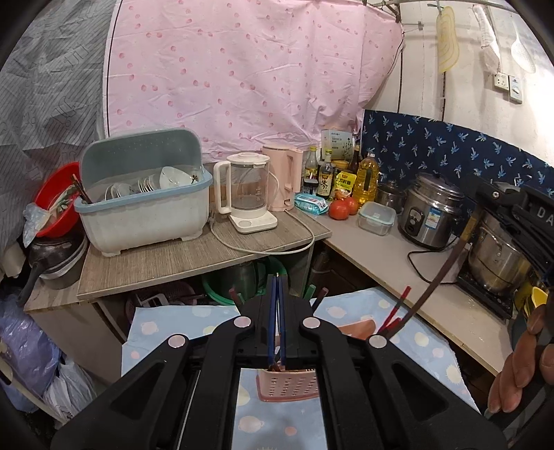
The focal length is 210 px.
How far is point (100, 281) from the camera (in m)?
0.39
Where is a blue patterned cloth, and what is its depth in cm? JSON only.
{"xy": [416, 332], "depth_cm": 40.8}
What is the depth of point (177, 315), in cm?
42.7
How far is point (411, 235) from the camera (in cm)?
71.9
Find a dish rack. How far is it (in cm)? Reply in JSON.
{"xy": [145, 204], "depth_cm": 45.1}
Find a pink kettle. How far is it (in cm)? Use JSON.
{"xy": [283, 180], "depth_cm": 75.9}
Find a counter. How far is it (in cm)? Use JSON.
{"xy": [381, 249], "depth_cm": 68.6}
